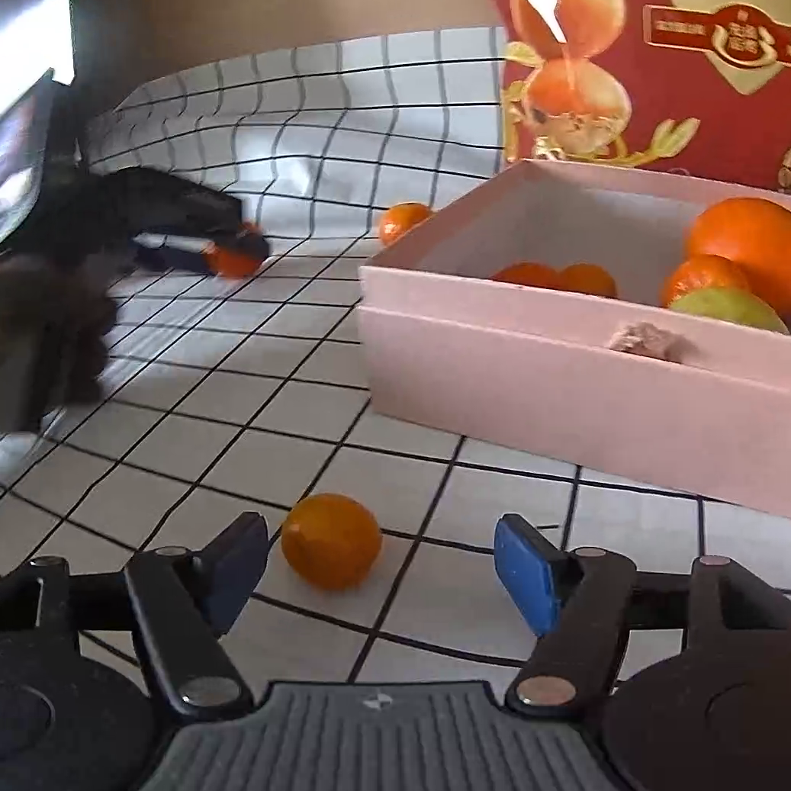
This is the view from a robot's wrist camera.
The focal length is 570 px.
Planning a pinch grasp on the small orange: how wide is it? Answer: About 1.2 inches across.
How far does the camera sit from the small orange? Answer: Depth: 6.3 inches.
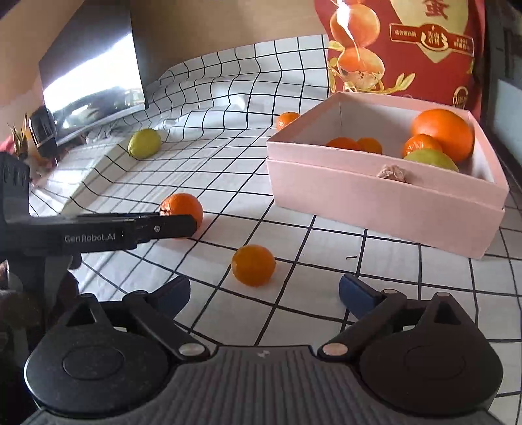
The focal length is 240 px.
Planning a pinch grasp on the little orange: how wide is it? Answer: About 1.2 inches across.
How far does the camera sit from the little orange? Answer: Depth: 6.2 inches.
